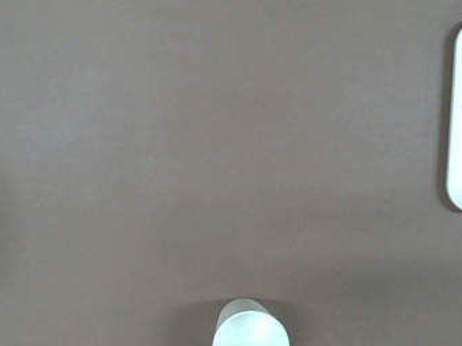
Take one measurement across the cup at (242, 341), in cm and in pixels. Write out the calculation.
Physical size: about 7.4 cm
Edges: (212, 341), (288, 341)
Size in pixels = 288 - 212 = 76 px
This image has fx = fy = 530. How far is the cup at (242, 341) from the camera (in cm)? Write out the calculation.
Depth = focal length * physical size / size in pixels = 530 * 7.4 / 76 = 51.6 cm
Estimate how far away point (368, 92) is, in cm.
59.4
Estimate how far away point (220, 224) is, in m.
0.598
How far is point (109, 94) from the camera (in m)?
0.583
